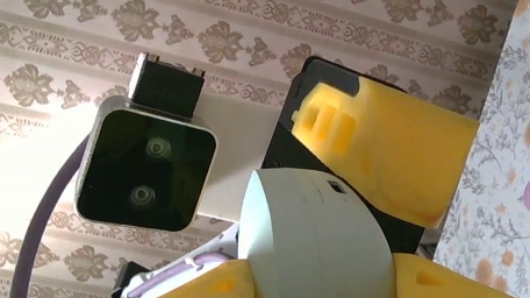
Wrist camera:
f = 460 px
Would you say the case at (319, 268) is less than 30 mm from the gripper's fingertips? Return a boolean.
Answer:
true
